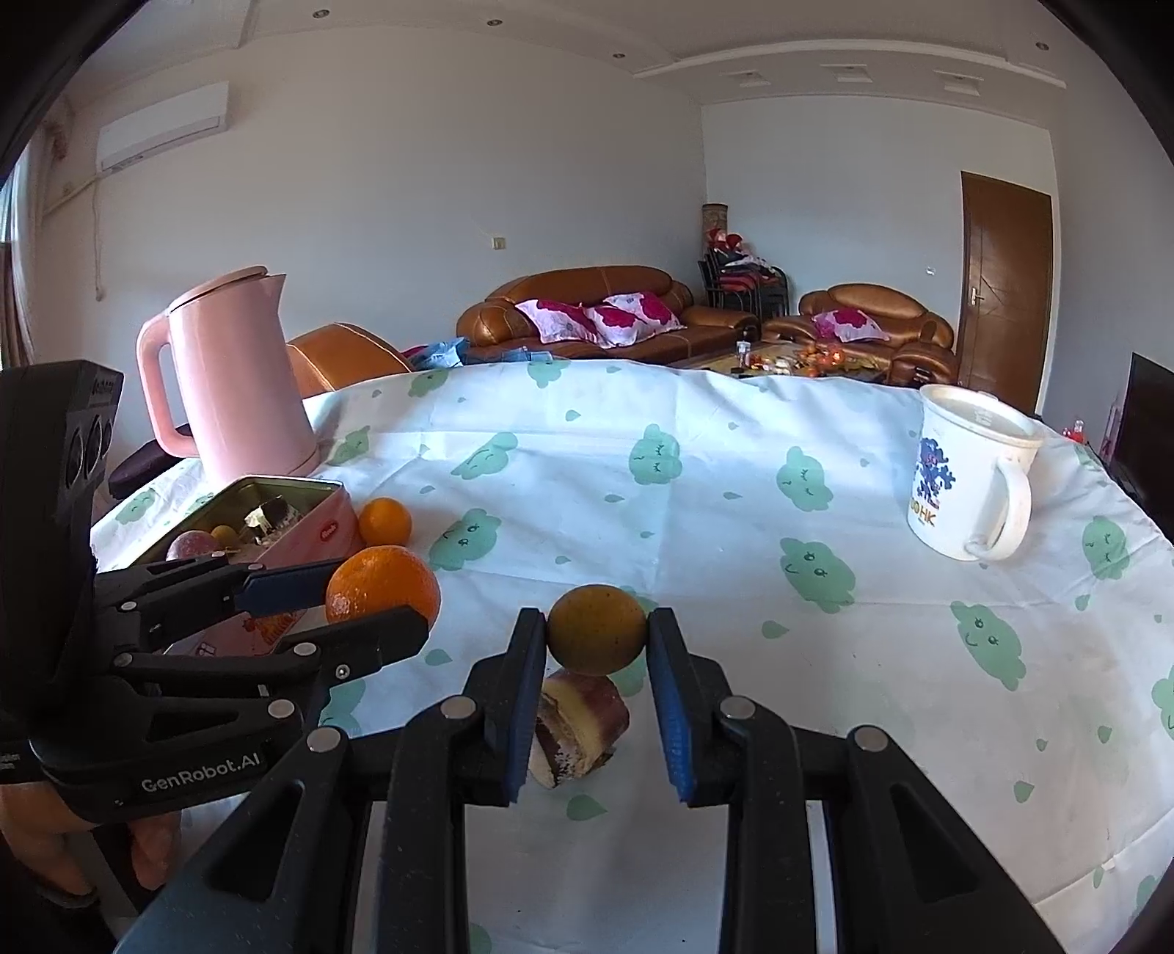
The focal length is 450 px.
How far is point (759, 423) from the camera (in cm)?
35.1
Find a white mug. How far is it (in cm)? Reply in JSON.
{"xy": [968, 477], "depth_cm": 20.2}
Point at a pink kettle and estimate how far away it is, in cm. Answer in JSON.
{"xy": [234, 381], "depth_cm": 31.6}
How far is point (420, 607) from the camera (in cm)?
15.3
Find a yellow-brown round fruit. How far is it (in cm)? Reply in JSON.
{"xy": [597, 640], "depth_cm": 11.1}
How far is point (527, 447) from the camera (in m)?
0.392
